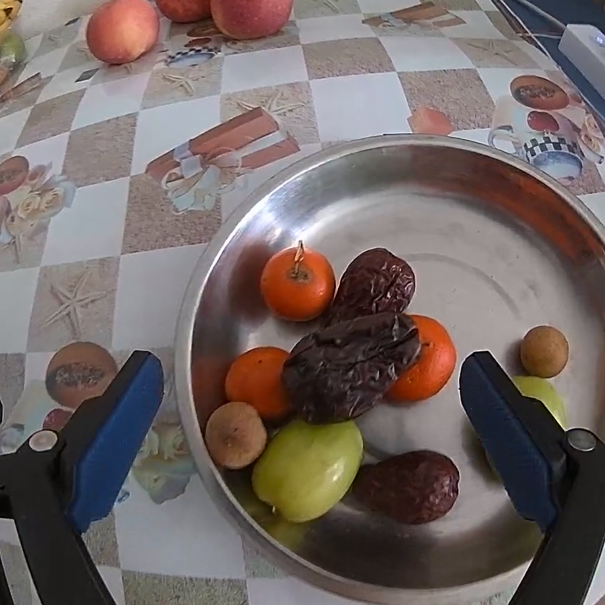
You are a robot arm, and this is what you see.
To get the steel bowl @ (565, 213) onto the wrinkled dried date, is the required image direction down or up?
Down

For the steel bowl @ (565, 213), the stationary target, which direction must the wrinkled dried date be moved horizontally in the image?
Right

